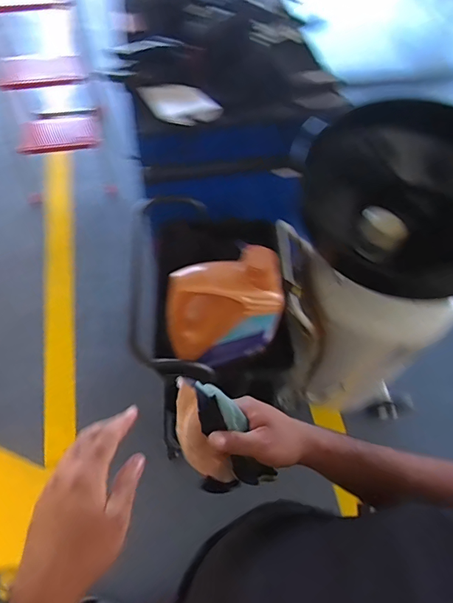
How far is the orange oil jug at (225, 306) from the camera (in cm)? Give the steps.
Endpoints: (247, 244), (247, 356)
Actual span ≈ 20.9 cm
Apparent span = 356 − 244 = 112 px
Focal length ≈ 420 px
Depth = focal length × actual span / apparent span = 420 × 20.9 / 112 = 78.4 cm
